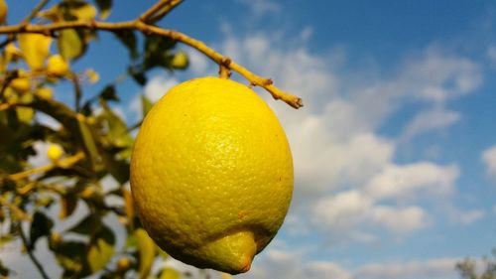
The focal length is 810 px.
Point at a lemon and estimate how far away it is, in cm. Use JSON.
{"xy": [212, 175], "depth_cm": 42.4}
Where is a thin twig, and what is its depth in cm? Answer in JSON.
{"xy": [48, 167], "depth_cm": 69.9}
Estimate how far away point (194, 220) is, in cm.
42.1
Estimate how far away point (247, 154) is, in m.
0.430
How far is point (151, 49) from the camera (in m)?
0.895
